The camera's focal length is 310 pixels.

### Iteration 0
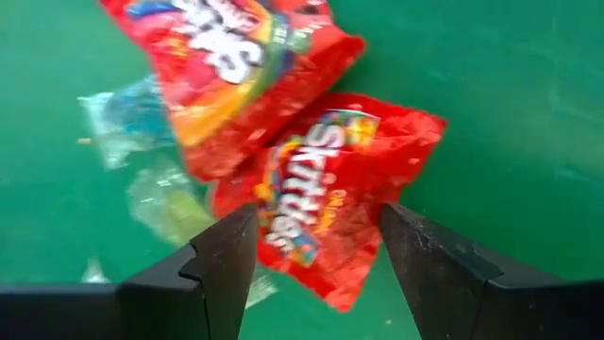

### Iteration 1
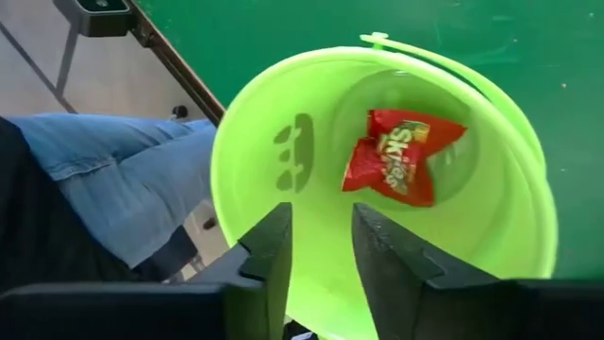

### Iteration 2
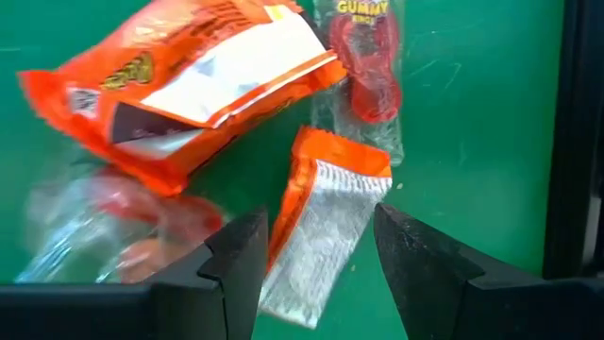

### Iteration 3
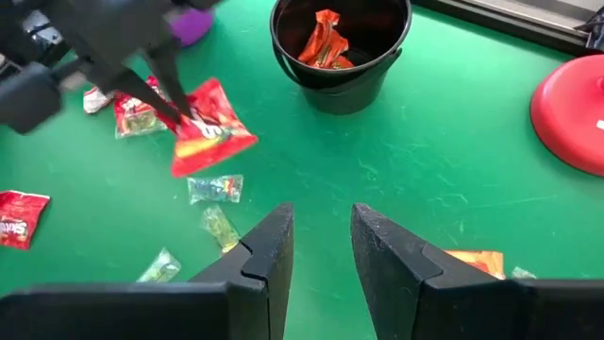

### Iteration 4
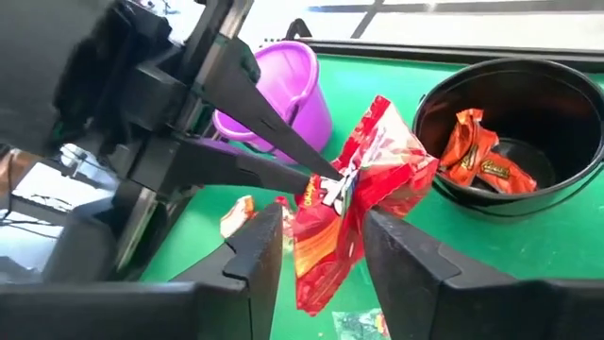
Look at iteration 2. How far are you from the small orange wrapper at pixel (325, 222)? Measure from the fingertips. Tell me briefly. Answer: approx 0.003 m
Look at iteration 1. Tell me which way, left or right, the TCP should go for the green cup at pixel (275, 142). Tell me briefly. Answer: Left, judging by the image.
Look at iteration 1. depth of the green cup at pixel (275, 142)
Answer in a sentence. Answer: I'd say 0.187 m.
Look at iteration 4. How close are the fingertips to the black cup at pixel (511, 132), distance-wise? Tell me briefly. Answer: 0.339 m in a straight line.
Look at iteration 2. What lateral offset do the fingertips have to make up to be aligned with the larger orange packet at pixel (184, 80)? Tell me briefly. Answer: Around 0.045 m to the left.
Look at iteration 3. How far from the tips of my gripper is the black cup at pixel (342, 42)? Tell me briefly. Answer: Approximately 0.354 m.
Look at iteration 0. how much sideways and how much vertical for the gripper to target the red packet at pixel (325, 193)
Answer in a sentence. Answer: Jog 0.002 m to the left and 0.012 m up.
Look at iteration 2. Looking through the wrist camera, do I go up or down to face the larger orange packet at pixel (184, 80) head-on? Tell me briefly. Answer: Should be up.
